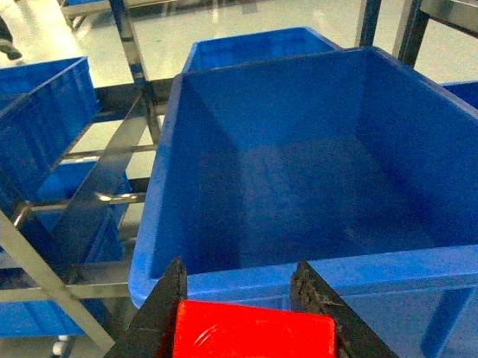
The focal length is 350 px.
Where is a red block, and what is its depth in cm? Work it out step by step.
Position in the image: (230, 347)
Edges: (174, 345), (334, 345)
Apparent span = 334 - 174 = 160 px
Physical span ~ 3.0 cm
Depth = focal length * physical span / apparent span = 350 * 3.0 / 160 = 6.6 cm
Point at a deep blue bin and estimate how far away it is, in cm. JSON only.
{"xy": [229, 51], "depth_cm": 100.0}
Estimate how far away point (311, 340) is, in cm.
6.6
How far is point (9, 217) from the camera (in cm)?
39.5
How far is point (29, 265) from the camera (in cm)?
45.3
